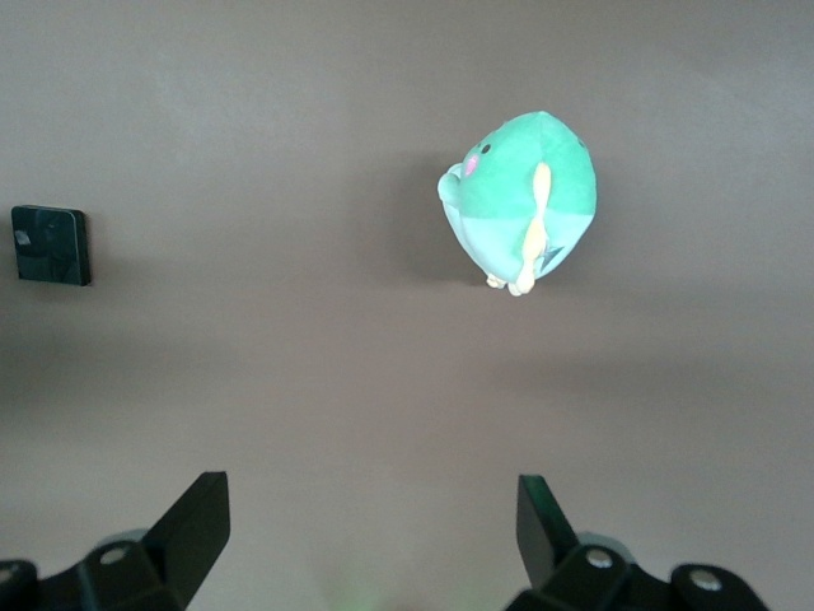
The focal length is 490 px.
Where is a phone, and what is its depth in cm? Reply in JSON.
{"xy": [50, 246], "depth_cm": 54.1}
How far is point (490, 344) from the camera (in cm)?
55.9
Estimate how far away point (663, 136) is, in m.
0.493
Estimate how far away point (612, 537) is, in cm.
61.8
